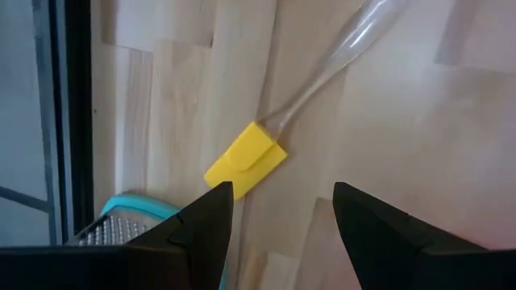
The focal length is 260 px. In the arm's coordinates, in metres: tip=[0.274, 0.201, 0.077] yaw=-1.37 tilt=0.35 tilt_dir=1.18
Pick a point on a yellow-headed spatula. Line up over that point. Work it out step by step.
Yellow-headed spatula: at (247, 158)
Going straight down, the gripper lands at: (306, 160)
Error right in the image ≈ -0.038 m
Error up in the image ≈ 0.001 m
Image right, in the arm's axes = (cos(yaw), sin(yaw)) = (cos(-1.37), sin(-1.37)) = (0.199, -0.980)
Image up, in the arm's axes = (-sin(yaw), cos(yaw)) = (0.980, 0.199)
Move = error right · image right + error up · image up = -0.038 · (0.199, -0.980) + 0.001 · (0.980, 0.199) = (-0.007, 0.037) m
New position = tip + move = (0.274, 0.201) + (-0.007, 0.037) = (0.267, 0.238) m
Length of the move = √((-0.007)² + 0.037²) = 0.038 m
Lined up before the move (within 0.02 m)? 0.038 ≥ 0.02, so no
